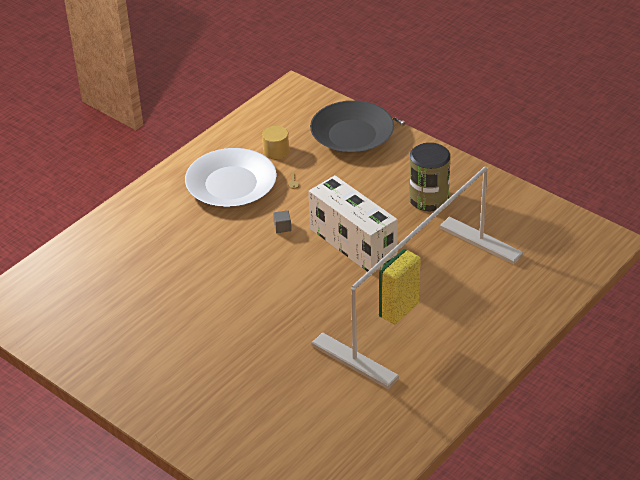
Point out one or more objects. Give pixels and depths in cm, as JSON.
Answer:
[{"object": "can", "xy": [429, 176], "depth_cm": 255.4}, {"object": "plate", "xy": [230, 177], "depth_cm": 269.8}]

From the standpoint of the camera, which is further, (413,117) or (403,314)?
(413,117)

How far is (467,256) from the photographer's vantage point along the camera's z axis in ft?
8.273

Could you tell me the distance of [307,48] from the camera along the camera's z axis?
435.7 cm

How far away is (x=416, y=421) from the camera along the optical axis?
224.1cm

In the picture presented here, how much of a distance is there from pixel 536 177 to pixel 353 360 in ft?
5.490

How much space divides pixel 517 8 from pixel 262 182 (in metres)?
2.054

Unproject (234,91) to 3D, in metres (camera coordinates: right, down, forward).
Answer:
(-0.254, -0.441, 4.202)

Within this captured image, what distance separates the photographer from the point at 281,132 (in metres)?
2.731

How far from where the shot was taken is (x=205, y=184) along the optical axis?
2.685 meters

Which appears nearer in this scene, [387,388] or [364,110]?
[387,388]

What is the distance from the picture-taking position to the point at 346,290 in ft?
8.091

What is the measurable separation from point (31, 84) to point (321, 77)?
0.874 m

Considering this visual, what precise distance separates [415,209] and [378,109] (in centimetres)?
28.7

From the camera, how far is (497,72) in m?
4.235

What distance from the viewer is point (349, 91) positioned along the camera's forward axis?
4.185 m

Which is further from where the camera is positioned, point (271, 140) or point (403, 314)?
point (271, 140)

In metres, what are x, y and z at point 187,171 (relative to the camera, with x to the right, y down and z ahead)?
(-0.252, -0.130, 2.691)
